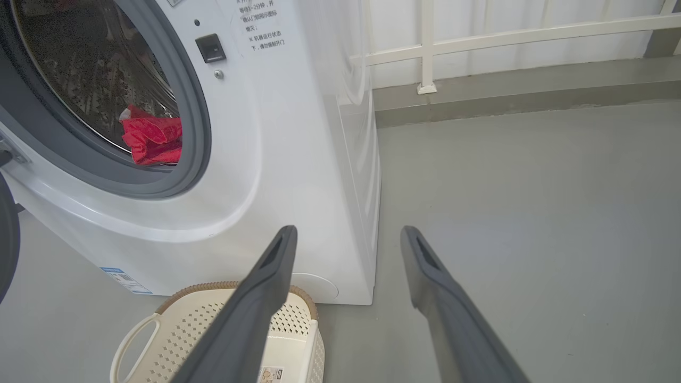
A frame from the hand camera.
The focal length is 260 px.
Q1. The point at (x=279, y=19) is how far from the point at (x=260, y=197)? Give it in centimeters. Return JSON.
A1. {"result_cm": 18.5}

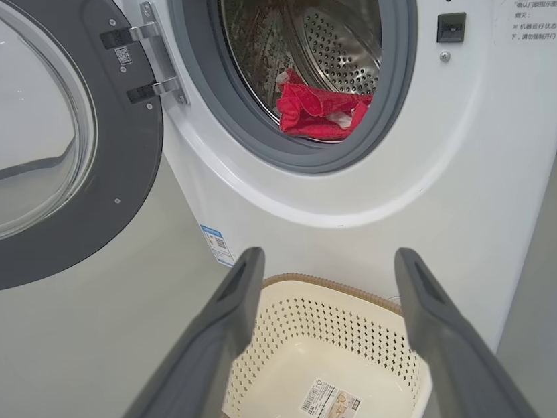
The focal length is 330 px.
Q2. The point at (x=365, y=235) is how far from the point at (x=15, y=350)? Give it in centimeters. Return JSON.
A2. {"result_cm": 72.2}

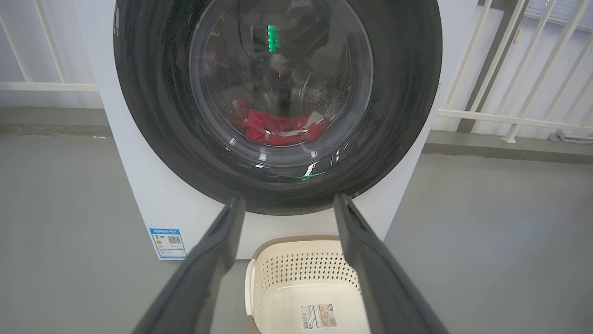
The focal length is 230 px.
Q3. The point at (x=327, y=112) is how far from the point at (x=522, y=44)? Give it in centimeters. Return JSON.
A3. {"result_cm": 116.5}

